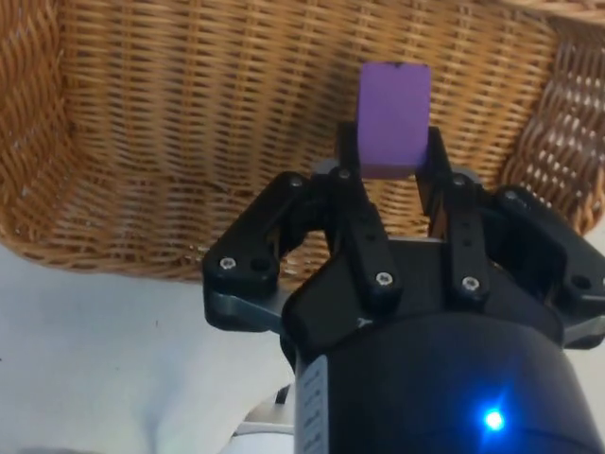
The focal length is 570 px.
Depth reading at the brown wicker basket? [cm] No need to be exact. 30 cm
